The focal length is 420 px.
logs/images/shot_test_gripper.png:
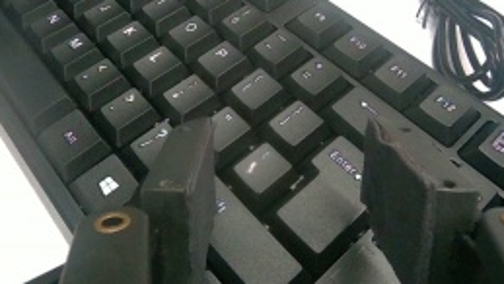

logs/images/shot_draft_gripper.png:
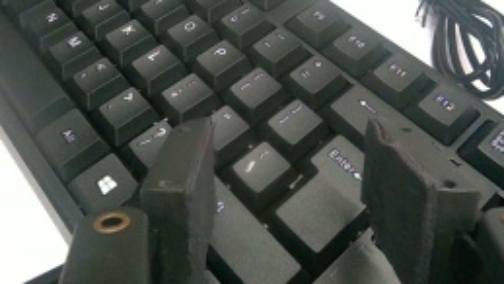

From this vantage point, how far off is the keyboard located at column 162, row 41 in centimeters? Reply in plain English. The distance from the camera to the keyboard located at column 162, row 41 is 16.4 cm.
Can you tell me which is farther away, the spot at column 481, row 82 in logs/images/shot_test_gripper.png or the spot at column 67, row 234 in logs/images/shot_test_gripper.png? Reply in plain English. Between the spot at column 481, row 82 in logs/images/shot_test_gripper.png and the spot at column 67, row 234 in logs/images/shot_test_gripper.png, the more distant from the lens is the spot at column 481, row 82 in logs/images/shot_test_gripper.png.
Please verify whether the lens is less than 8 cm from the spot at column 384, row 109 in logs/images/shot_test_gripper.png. no
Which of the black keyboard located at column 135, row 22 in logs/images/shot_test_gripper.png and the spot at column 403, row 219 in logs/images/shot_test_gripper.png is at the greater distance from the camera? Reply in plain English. Out of the black keyboard located at column 135, row 22 in logs/images/shot_test_gripper.png and the spot at column 403, row 219 in logs/images/shot_test_gripper.png, the one further from the camera is the black keyboard located at column 135, row 22 in logs/images/shot_test_gripper.png.
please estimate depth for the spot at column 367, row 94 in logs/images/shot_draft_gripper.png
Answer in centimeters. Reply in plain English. Judging by eye, the spot at column 367, row 94 in logs/images/shot_draft_gripper.png is 14.2 cm from the camera.
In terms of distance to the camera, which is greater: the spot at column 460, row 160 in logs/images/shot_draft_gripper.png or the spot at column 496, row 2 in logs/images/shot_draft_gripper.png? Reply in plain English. When the spot at column 460, row 160 in logs/images/shot_draft_gripper.png and the spot at column 496, row 2 in logs/images/shot_draft_gripper.png are compared by camera distance, the farther is the spot at column 496, row 2 in logs/images/shot_draft_gripper.png.
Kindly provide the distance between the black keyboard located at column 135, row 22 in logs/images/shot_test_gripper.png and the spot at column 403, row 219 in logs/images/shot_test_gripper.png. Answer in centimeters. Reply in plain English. The estimated distance from the spot at column 403, row 219 in logs/images/shot_test_gripper.png to the black keyboard located at column 135, row 22 in logs/images/shot_test_gripper.png is 12.9 cm.
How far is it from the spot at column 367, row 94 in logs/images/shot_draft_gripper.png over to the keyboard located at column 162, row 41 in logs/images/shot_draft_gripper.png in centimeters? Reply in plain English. The segment joining the spot at column 367, row 94 in logs/images/shot_draft_gripper.png and the keyboard located at column 162, row 41 in logs/images/shot_draft_gripper.png has a length of 8.0 cm.
